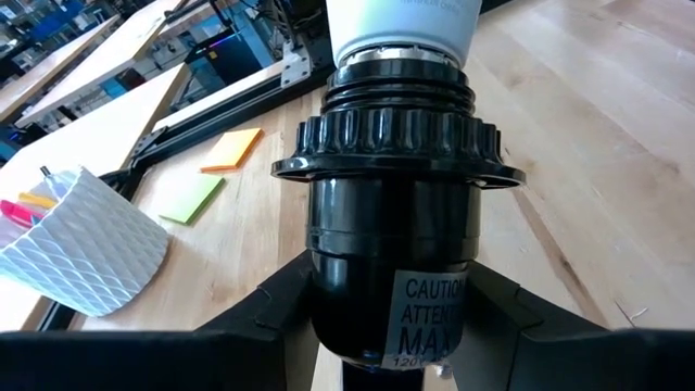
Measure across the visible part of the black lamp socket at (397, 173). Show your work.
Physical size ~ 6.8 cm
Endpoints: (328, 347), (442, 64)
Size in the image = sqrt((442 - 328)**2 + (347 - 64)**2) = 305 px
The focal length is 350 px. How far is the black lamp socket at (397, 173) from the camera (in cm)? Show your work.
Depth = focal length * physical size / size in the image = 350 * 6.8 / 305 = 7.8 cm
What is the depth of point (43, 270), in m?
0.32
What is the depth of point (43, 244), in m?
0.30
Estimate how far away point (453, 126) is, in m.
0.07
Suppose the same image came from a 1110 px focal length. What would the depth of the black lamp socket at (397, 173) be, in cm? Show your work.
Depth = focal length * physical size / size in the image = 1110 * 6.8 / 305 = 24.7 cm
